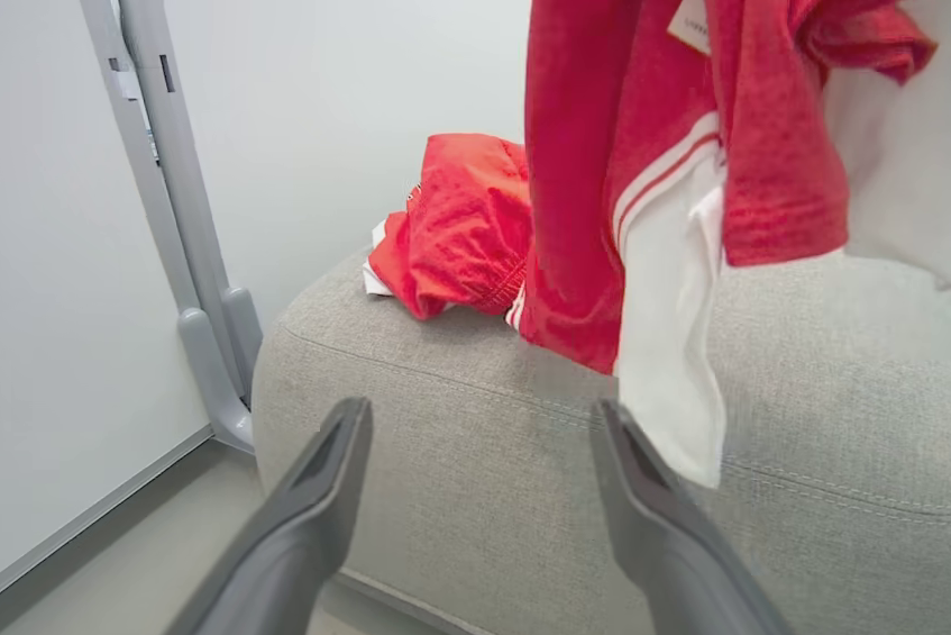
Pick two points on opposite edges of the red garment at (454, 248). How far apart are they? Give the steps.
True size ≈ 13.3 cm
Endpoints: (423, 319), (504, 141)
Size in pixels = √((504 − 423)² + (319 − 141)²) = 196 px
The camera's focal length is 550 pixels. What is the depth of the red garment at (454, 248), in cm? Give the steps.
Depth = focal length × true size / size in pixels = 550 × 13.3 / 196 = 37.3 cm
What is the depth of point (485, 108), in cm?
116.7
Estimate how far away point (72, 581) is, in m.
0.61
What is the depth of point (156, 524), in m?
0.68
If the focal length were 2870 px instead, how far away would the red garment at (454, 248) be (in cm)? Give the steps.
Depth = focal length × true size / size in pixels = 2870 × 13.3 / 196 = 194.8 cm
